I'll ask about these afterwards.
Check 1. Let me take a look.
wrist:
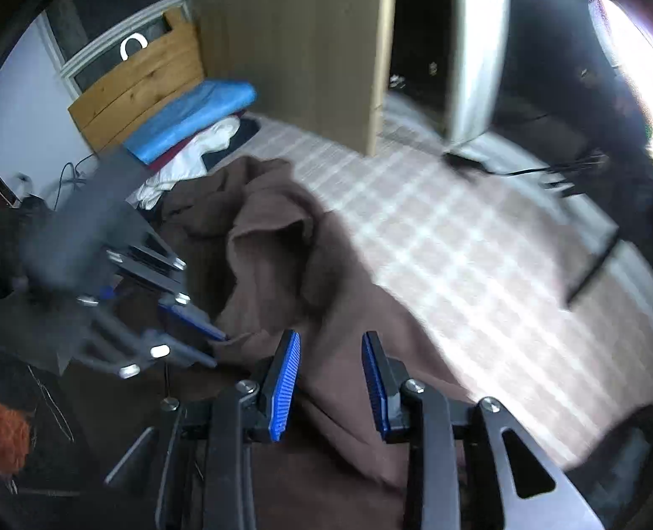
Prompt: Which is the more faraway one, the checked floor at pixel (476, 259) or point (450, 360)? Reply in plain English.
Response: Ranking the checked floor at pixel (476, 259) and point (450, 360) by depth, the farther comes out as the checked floor at pixel (476, 259).

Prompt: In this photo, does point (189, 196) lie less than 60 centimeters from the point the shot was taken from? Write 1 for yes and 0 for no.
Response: 1

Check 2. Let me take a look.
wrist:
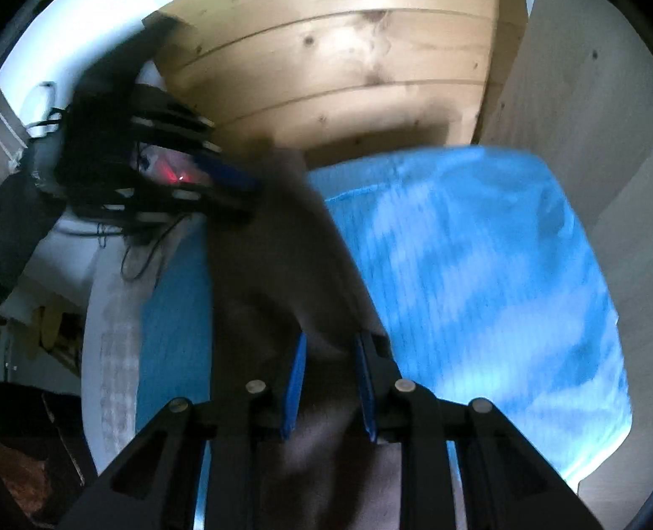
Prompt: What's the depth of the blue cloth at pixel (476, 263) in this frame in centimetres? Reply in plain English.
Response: The camera sees the blue cloth at pixel (476, 263) at a depth of 13.7 centimeters.

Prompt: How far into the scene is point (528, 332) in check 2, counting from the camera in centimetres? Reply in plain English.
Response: From the lens, point (528, 332) in check 2 is about 11.0 centimeters away.

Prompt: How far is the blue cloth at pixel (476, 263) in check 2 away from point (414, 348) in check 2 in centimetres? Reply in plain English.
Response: Point (414, 348) in check 2 lies at a distance from the blue cloth at pixel (476, 263) in check 2 of about 6.4 centimeters.

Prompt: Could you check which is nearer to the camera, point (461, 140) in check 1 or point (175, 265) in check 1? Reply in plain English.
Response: Of point (461, 140) in check 1 and point (175, 265) in check 1, the shallower in depth is point (175, 265) in check 1.

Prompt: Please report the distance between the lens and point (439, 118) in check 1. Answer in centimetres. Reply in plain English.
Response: From where the picture was taken, point (439, 118) in check 1 is about 32.6 centimeters away.

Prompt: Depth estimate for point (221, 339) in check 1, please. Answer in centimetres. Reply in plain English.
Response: The photo places point (221, 339) in check 1 at a depth of 18.5 centimeters.

